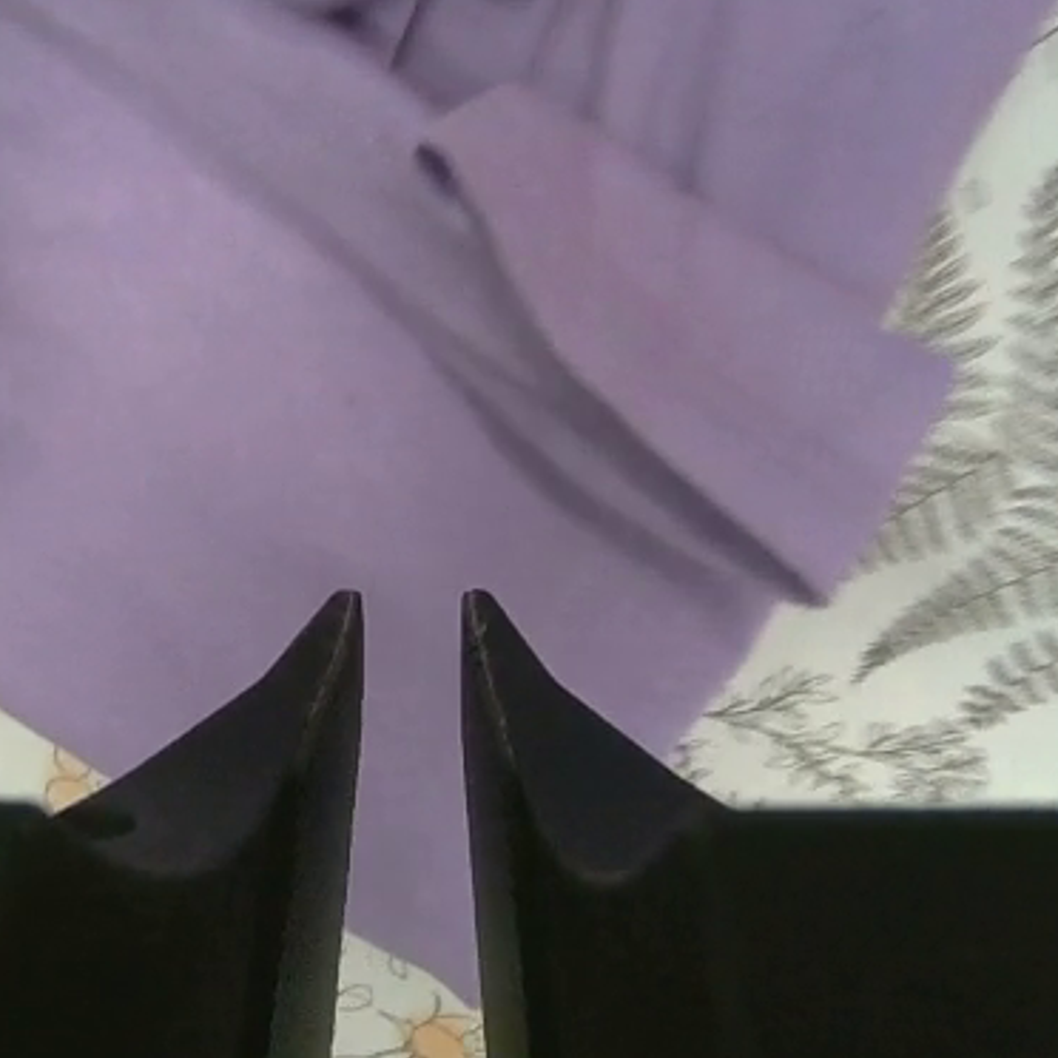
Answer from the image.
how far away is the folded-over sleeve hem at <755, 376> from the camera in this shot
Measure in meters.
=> Around 0.175 meters.
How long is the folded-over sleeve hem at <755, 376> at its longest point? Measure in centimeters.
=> Approximately 9.0 centimeters.
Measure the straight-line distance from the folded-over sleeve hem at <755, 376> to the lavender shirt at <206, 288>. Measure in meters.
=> Close to 0.116 meters.
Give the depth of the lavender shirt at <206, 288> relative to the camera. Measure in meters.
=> The depth is 0.234 meters.
